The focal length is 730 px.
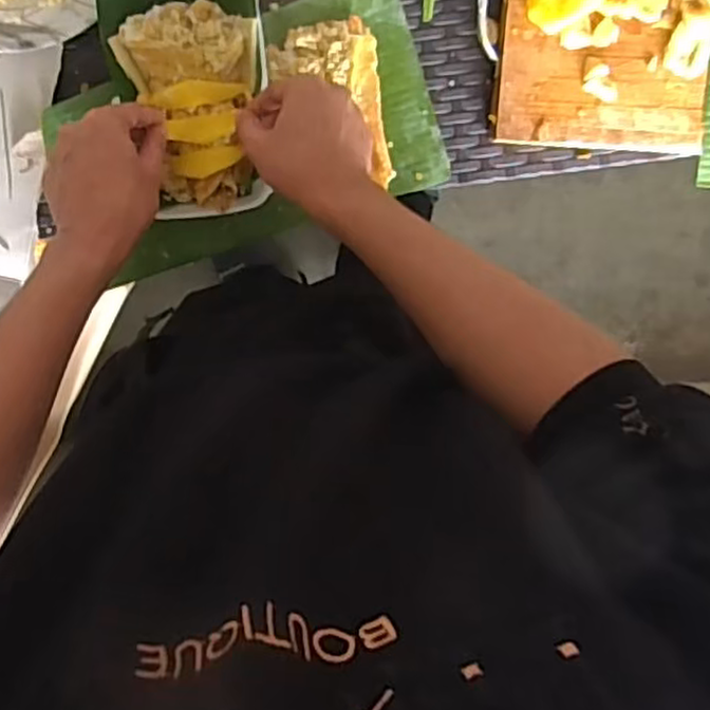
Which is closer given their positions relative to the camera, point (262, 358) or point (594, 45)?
point (262, 358)

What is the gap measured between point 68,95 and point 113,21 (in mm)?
73

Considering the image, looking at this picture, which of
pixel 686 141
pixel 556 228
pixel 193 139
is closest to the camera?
pixel 193 139

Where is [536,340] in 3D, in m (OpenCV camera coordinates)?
(0.090, -0.010, 0.393)

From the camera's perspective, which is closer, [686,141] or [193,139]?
[193,139]

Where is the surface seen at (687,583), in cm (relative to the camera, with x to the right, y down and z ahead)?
(10.6, 7.2, 27.0)

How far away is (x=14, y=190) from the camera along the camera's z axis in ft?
1.803

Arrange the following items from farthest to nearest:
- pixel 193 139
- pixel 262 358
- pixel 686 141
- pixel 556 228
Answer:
pixel 556 228
pixel 686 141
pixel 193 139
pixel 262 358

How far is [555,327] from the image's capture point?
15.46 inches

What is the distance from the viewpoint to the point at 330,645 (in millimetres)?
239

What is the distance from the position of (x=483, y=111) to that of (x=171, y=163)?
0.851ft

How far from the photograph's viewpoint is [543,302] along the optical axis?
400 millimetres

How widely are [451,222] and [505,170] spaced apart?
70.0 cm

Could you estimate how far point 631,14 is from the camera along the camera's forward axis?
1.854 ft

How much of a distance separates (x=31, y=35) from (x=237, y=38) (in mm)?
160

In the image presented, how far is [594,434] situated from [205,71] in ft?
1.213

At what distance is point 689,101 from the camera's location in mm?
601

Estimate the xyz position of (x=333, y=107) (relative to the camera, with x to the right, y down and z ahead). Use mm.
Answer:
(-15, -166, 471)

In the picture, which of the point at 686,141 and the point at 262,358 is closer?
the point at 262,358

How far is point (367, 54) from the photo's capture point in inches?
21.87

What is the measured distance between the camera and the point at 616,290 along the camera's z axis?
1.436 m

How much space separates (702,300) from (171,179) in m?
1.175

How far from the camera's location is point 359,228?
0.444 metres
